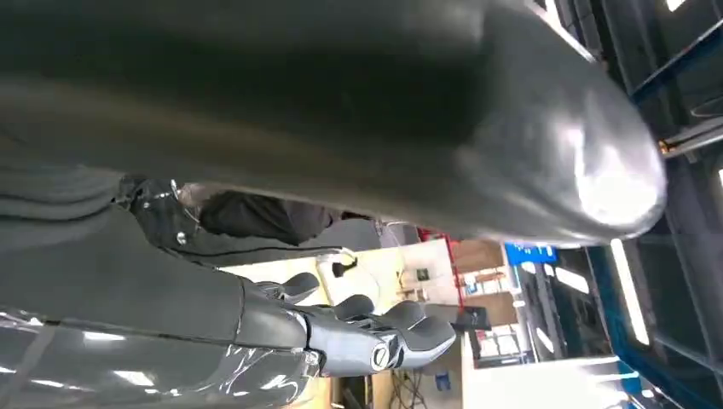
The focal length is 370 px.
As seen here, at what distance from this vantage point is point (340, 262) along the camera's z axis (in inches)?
32.47
